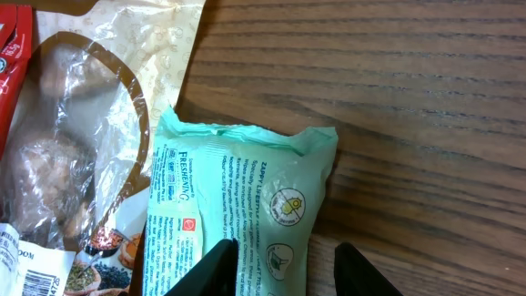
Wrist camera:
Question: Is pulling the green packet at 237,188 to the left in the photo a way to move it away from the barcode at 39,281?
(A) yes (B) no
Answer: B

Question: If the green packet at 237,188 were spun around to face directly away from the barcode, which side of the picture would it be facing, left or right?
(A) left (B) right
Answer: B

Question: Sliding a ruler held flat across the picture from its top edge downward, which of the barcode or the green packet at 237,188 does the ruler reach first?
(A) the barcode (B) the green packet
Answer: B

